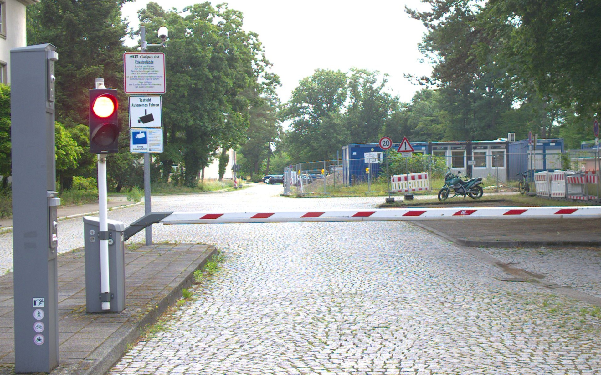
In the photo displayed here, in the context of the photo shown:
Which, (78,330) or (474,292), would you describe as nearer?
(78,330)

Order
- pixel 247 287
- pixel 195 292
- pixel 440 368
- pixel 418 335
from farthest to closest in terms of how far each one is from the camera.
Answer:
pixel 247 287 > pixel 195 292 > pixel 418 335 > pixel 440 368

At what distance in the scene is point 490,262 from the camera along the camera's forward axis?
18.9 m

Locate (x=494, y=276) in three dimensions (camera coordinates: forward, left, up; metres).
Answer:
(16.30, -2.98, -1.40)

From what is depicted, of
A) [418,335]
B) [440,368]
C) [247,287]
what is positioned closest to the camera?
[440,368]

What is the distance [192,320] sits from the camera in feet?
34.9

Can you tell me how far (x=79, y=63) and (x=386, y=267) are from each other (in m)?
44.0

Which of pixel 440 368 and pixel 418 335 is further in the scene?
pixel 418 335

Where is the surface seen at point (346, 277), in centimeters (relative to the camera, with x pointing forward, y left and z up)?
(1536, -68, -134)

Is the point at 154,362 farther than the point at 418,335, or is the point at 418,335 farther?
the point at 418,335

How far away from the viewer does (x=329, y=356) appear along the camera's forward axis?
8592 millimetres

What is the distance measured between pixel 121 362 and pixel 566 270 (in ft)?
34.6

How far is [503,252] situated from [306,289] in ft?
27.9

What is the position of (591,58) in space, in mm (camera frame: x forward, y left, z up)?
(33107, -9030, 3852)

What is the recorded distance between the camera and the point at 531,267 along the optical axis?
1796cm

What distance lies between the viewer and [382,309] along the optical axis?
11660 mm

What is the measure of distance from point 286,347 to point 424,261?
9.93m

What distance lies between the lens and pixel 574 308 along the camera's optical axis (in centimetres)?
1169

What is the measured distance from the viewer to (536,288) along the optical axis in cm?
1448

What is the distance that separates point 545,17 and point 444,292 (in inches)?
521

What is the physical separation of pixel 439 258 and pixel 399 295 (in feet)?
21.3

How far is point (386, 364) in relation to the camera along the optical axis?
27.0 ft

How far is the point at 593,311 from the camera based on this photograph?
11326 millimetres
